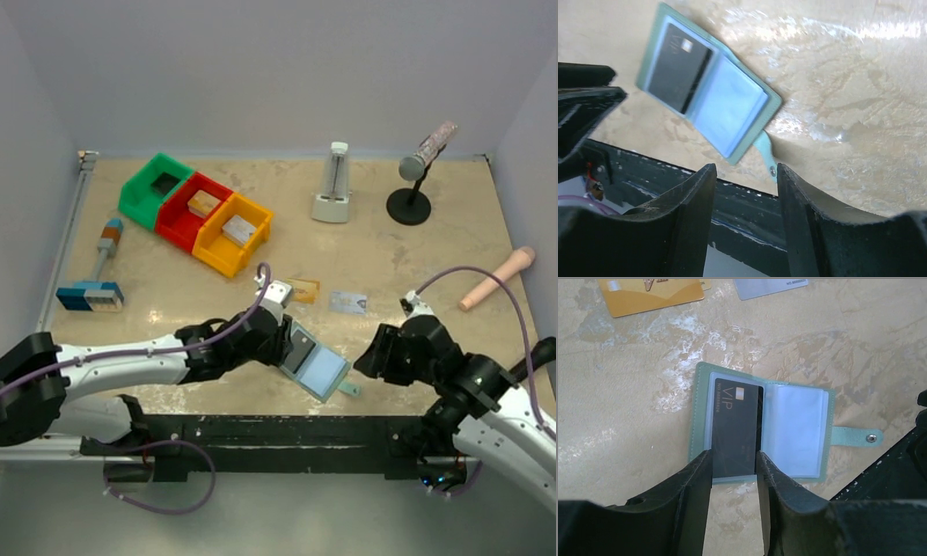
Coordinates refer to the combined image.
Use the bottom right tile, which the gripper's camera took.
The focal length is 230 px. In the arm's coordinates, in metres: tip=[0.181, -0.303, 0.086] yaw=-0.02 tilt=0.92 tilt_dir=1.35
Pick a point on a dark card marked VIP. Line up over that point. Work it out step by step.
Dark card marked VIP: at (734, 424)
Going straight down, the gripper lands at: (721, 450)
Error right in the picture ≈ 0.012 m
Error up in the picture ≈ 0.022 m
Picture right, in the arm's axes = (cos(yaw), sin(yaw)) = (cos(-0.02), sin(-0.02)) = (1.000, -0.020)
Picture up, in the arm's axes = (-sin(yaw), cos(yaw)) = (0.020, 1.000)
Move = error right × picture right + error up × picture up = 0.012 × (1.000, -0.020) + 0.022 × (0.020, 1.000) = (0.012, 0.022) m
Goal = tip + move = (0.181, -0.303) + (0.012, 0.022) = (0.193, -0.281) m
Distance to move = √(0.012² + 0.022²) = 0.025 m
Lined up to begin with (within 0.02 m)? 0.025 ≥ 0.02, so no
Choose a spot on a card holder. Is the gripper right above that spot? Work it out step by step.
Card holder: at (799, 430)
Going straight down, the gripper lands at: (721, 450)
Error right in the picture ≈ 0.083 m
Error up in the picture ≈ 0.018 m
Picture right, in the arm's axes = (cos(yaw), sin(yaw)) = (cos(-0.02), sin(-0.02)) = (1.000, -0.020)
Picture up, in the arm's axes = (-sin(yaw), cos(yaw)) = (0.020, 1.000)
Move = error right × picture right + error up × picture up = 0.083 × (1.000, -0.020) + 0.018 × (0.020, 1.000) = (0.083, 0.016) m
Goal = tip + move = (0.181, -0.303) + (0.083, 0.016) = (0.264, -0.287) m
Distance to move = √(0.083² + 0.016²) = 0.085 m
Lined up (within 0.02 m)? 0.085 ≥ 0.02, so no
